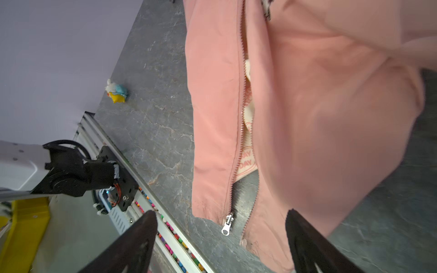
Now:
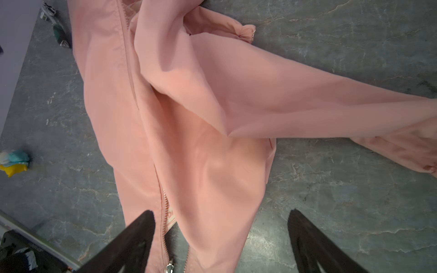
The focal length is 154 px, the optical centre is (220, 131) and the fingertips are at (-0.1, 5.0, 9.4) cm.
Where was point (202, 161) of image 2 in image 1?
[308, 106]
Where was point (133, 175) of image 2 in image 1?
[214, 118]
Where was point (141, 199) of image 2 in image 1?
[215, 143]
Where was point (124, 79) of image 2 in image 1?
[228, 14]
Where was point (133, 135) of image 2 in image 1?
[223, 76]
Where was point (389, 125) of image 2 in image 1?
out of view
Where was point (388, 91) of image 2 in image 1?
out of view
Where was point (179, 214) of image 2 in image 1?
[269, 155]
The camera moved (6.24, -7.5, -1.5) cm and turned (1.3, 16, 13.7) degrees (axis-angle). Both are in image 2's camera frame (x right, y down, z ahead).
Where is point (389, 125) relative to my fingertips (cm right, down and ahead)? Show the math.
In image 1: out of view, so can't triangulate
Estimated depth ~ 15.9 cm
Right of the camera = (x - centre x) * depth / focal length = (389 - 220) * 15.9 / 154 = 17.4 cm
Down from the camera = (y - centre y) * depth / focal length = (125 - 131) * 15.9 / 154 = -0.6 cm
Offset = (right, down, depth) - fingertips = (17.4, -0.6, 15.9) - (-0.1, 5.0, 9.4) = (17.5, -5.6, 6.5) cm
Between the fingers? no
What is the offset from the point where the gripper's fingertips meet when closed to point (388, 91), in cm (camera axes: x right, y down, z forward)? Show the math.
In image 1: out of view, so can't triangulate
Estimated depth ~ 19.4 cm
Right of the camera ~ 21.3 cm
Down from the camera ~ -4.8 cm
Offset = (right, down, depth) - fingertips = (21.3, -4.8, 19.4) - (-0.1, 5.0, 9.4) = (21.4, -9.8, 10.0) cm
Between the fingers? no
